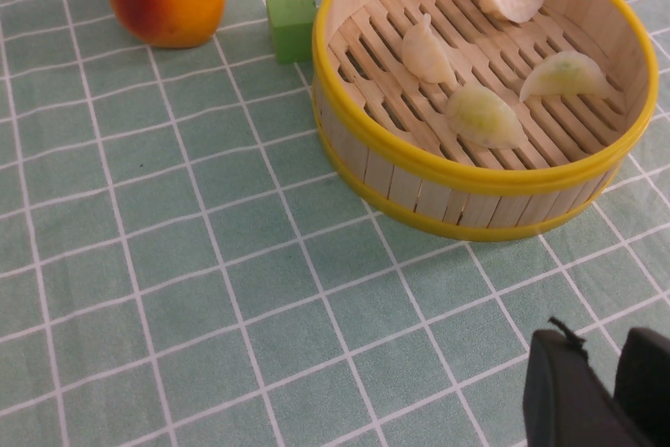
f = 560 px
| breadth of the pale yellow-green dumpling @ column 481, row 117 | 0.030 meters |
